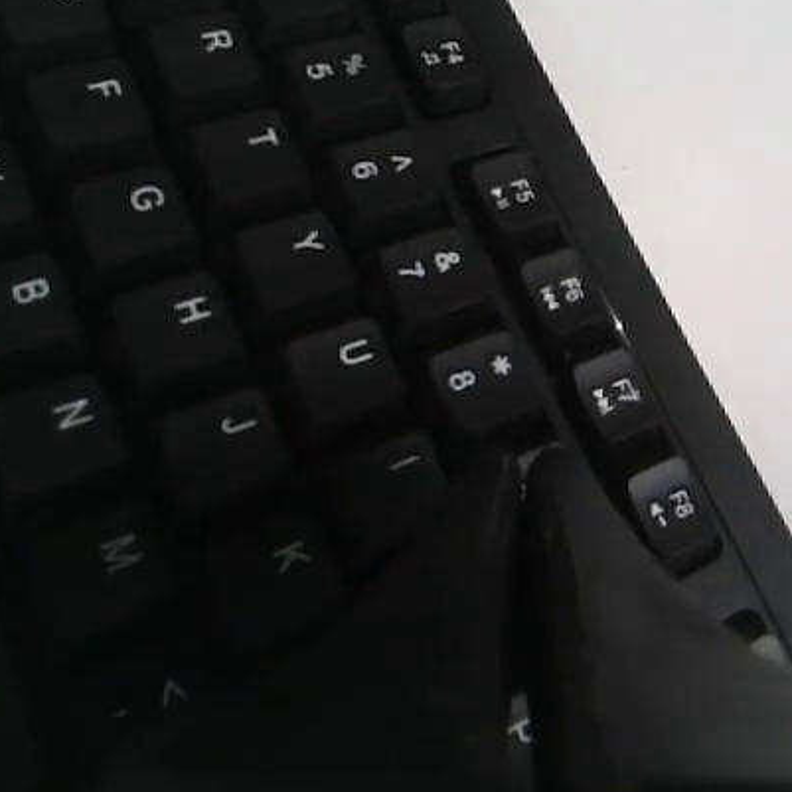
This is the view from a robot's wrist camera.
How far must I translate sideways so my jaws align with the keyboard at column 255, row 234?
39 millimeters to the left
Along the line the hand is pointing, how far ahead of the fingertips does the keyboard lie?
about 40 millimeters
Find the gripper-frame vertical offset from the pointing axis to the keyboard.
32 millimeters up
